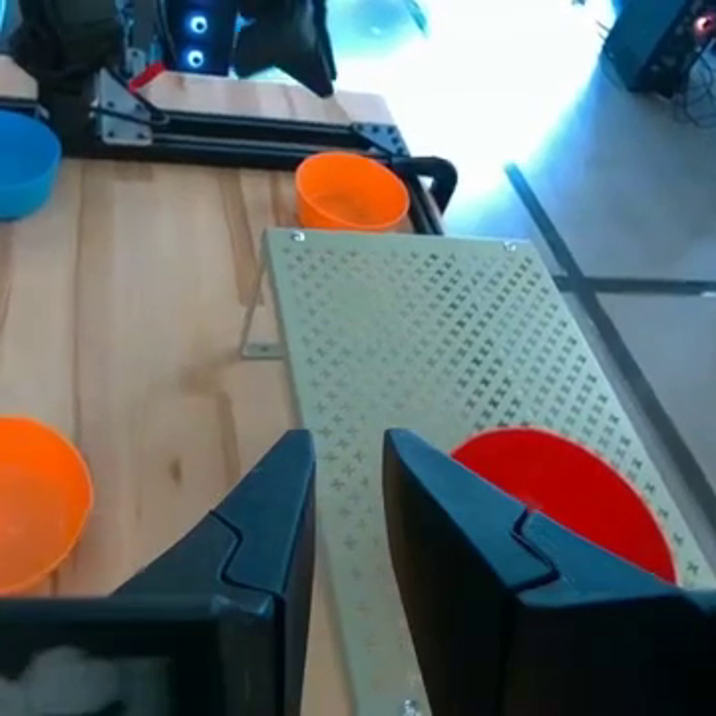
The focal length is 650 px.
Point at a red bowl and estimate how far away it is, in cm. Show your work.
Position in the image: (528, 460)
Opposite edges: (478, 434), (663, 537)
Apparent span = √((663 − 478)² + (537 − 434)²) = 212 px
Real span ≈ 10.1 cm
Distance = focal length × real span ÷ apparent span = 650 × 10.1 ÷ 212 = 31.0 cm
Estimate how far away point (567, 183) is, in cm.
264.7
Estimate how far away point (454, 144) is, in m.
2.693
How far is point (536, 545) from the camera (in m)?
0.067
